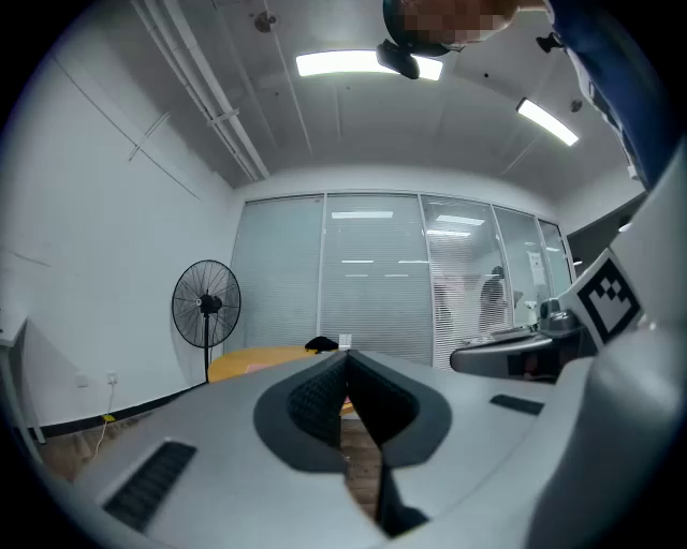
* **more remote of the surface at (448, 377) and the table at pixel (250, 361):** table at pixel (250, 361)
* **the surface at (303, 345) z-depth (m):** 1.29
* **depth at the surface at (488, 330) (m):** 1.18
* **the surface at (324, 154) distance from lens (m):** 1.66
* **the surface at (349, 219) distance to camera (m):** 1.49
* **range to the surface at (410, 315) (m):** 1.29
